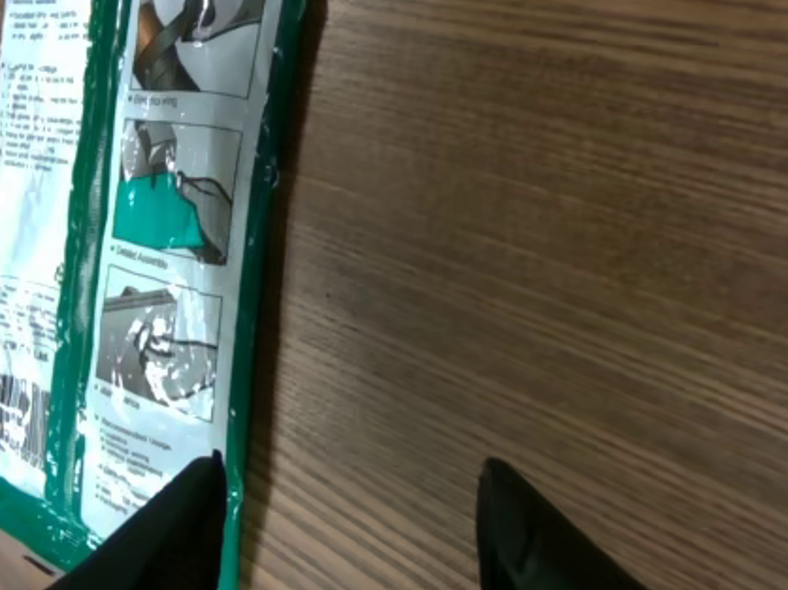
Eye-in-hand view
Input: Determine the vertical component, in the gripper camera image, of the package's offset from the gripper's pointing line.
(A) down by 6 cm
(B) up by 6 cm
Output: (B)
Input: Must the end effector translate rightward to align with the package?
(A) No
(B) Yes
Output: (A)
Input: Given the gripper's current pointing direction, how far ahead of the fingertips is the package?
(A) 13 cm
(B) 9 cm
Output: (A)
